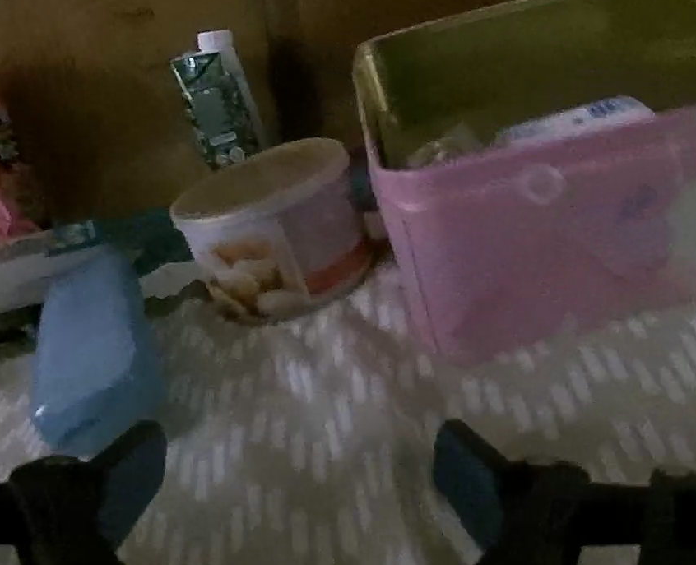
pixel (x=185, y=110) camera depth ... 42.6 cm.
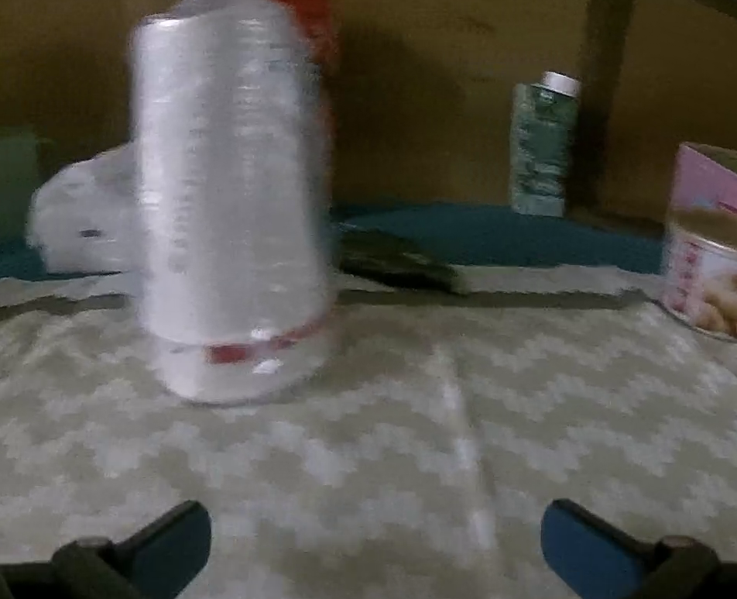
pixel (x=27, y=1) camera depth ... 44.9 cm.
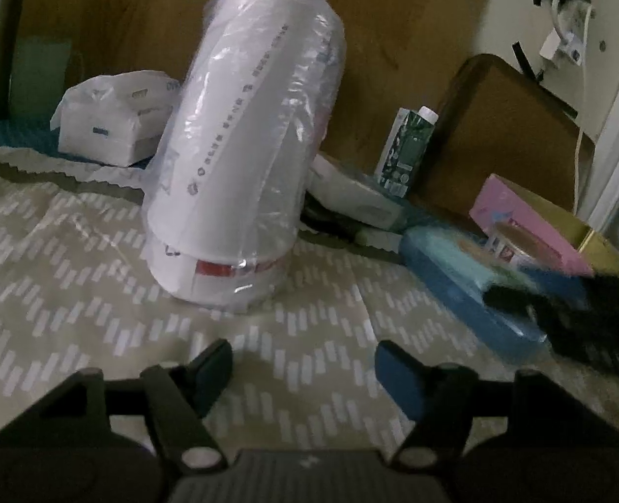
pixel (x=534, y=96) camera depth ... 46.6 cm.
